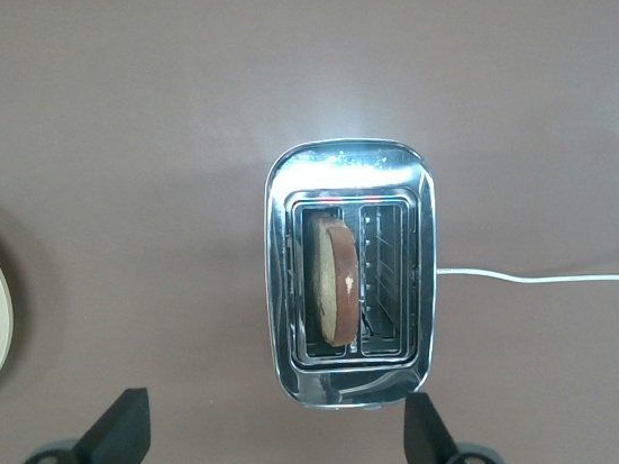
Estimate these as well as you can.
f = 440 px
What depth would a depth sensor at the camera report for the point at (x=535, y=235)?
A. 28.6 cm
B. 57.9 cm
B
what is distance of the point at (x=443, y=391) to the camera
A. 60.2 cm
B. 33.8 cm
A
Please compute the straight-line distance between the point at (x=535, y=235) and the point at (x=443, y=391).
A. 83.0 cm
B. 13.6 cm
C. 24.9 cm
D. 45.4 cm
C
Along the viewing direction, how far away is the point at (x=208, y=228)?
A. 14.0 cm
B. 28.2 cm
C. 7.0 cm
D. 56.5 cm
D
Depth of the point at (x=210, y=263) from the viewer?
A. 57.1 cm
B. 345.1 cm
C. 189.4 cm
D. 104.0 cm
A
